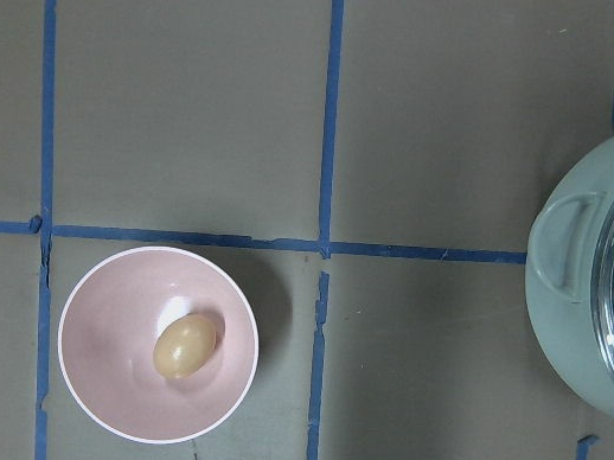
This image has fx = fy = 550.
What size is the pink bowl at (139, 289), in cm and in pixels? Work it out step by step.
True size: about 14.8 cm
Edges: (58, 345), (257, 345)
Size in pixels = 257 - 58 = 199 px
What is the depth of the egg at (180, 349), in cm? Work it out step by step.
True size: about 5.8 cm
Edges: (158, 372), (210, 320)
Size in pixels = sqrt((210 - 158)^2 + (372 - 320)^2) = 74 px
Distance from the camera = focal length * true size / size in pixels = 550 * 5.8 / 74 = 43.1 cm
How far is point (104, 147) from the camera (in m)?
0.464
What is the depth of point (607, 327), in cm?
34.4
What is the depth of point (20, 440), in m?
0.484
